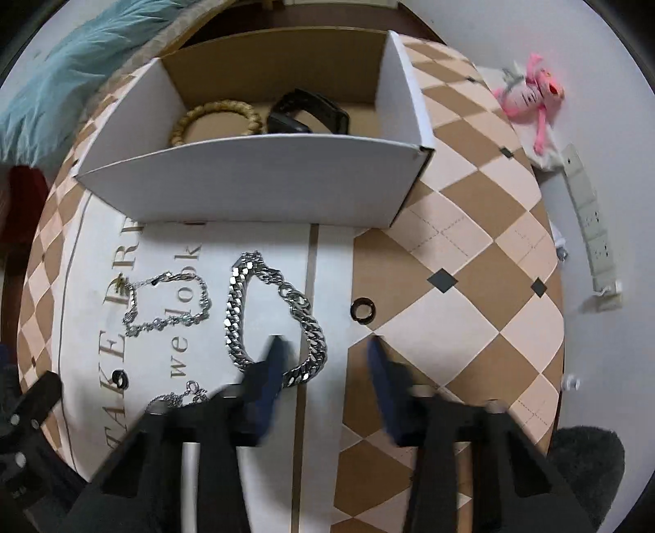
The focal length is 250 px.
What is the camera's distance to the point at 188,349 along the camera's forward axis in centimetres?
12.8

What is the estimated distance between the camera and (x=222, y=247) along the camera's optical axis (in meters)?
0.141

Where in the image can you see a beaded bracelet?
[217,117]

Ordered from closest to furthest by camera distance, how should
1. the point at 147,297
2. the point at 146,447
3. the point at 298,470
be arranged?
1. the point at 146,447
2. the point at 298,470
3. the point at 147,297

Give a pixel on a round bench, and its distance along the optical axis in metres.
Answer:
(471, 254), 0.139 metres

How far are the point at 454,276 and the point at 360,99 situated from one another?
0.150m

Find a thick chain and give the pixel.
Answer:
(236,312)

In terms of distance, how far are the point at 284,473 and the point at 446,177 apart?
21.4 cm

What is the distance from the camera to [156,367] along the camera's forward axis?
0.124 meters

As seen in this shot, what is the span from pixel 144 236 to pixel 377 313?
16.3 centimetres

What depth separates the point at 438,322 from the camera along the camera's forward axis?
130 millimetres

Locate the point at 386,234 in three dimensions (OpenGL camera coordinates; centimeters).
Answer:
(3.5, 2.6, -14.2)

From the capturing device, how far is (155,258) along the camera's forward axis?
0.140 meters

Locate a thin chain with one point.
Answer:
[164,304]

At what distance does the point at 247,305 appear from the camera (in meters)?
0.134

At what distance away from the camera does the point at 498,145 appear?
162 millimetres

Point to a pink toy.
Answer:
(528, 96)

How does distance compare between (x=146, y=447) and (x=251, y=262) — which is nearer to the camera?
(x=146, y=447)

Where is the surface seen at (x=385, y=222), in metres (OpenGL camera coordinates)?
(0.033, 0.031, -0.134)

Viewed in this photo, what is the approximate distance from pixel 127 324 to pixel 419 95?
0.691 feet

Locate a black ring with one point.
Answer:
(121, 378)

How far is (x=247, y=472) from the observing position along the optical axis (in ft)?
0.363
